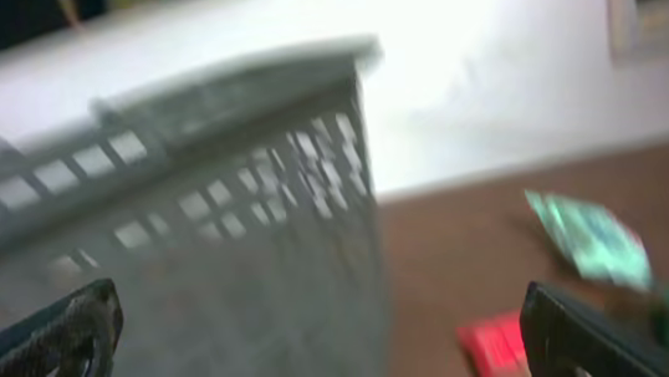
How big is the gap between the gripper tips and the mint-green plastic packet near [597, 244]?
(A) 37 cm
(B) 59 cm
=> (A)
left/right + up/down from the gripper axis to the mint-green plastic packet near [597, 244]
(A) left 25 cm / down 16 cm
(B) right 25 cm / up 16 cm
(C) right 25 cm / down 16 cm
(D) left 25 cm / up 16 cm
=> (C)
